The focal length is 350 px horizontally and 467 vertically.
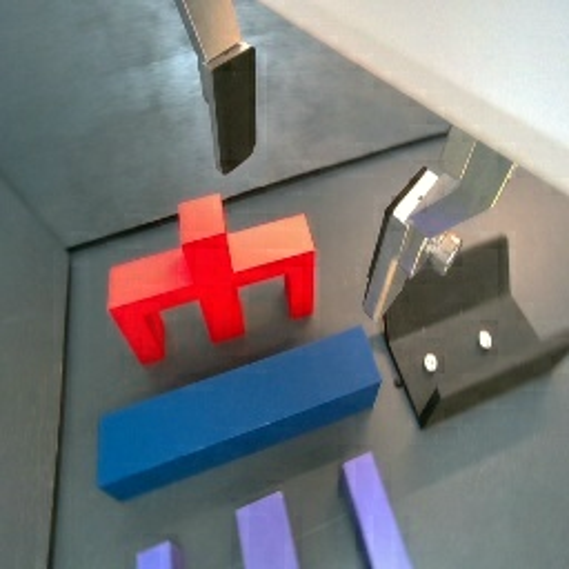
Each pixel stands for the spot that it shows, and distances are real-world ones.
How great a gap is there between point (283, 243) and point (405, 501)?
0.544ft

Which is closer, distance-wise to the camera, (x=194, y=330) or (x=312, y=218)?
(x=194, y=330)

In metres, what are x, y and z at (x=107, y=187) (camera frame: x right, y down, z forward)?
(-0.178, -0.078, 0.362)

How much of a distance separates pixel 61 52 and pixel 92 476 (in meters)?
0.305

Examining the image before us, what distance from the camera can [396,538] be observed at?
208 millimetres

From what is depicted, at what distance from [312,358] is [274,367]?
2.8cm

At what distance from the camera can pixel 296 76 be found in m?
0.377

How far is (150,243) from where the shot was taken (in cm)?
36.9

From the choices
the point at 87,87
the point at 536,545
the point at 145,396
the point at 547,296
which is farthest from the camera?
the point at 87,87

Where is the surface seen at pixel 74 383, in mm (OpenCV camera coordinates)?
(-177, 63, 301)

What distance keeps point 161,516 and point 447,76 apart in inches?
10.52

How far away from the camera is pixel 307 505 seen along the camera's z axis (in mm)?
247

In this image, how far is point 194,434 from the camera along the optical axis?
0.237 meters

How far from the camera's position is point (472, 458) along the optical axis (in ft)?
0.835

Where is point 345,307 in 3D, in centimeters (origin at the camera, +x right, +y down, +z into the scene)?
(6.2, 1.4, 32.0)

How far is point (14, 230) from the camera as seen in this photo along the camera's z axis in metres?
0.325

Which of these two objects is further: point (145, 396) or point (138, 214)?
point (138, 214)

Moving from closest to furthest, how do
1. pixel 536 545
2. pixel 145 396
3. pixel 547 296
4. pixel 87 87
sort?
1. pixel 536 545
2. pixel 145 396
3. pixel 547 296
4. pixel 87 87

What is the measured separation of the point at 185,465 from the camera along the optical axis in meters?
0.244

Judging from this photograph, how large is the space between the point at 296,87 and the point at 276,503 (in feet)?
1.020

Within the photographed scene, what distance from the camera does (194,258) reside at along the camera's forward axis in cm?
24.1

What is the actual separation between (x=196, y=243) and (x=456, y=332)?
22.2cm
